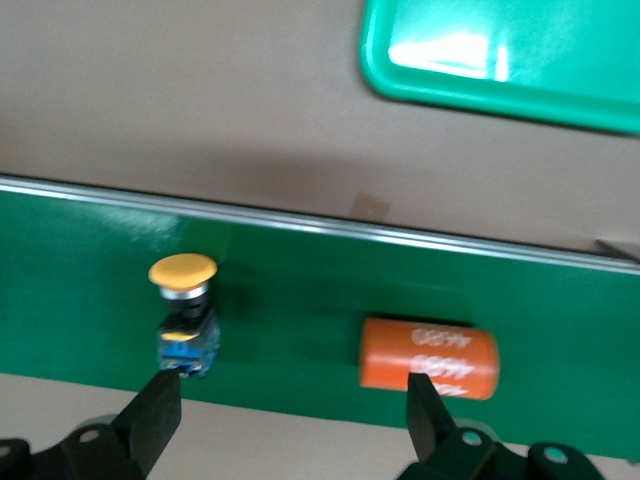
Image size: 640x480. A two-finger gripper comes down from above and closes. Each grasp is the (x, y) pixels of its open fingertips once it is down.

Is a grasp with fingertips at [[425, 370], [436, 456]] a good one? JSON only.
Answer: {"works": false, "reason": "finger_hits_object"}

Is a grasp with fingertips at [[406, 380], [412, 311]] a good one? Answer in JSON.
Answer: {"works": true}

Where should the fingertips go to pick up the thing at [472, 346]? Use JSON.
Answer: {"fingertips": [[418, 375], [428, 309]]}

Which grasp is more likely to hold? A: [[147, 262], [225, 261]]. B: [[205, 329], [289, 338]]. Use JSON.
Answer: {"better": "A", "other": "finger_hits_object"}

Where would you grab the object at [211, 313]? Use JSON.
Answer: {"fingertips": [[158, 307], [232, 311]]}

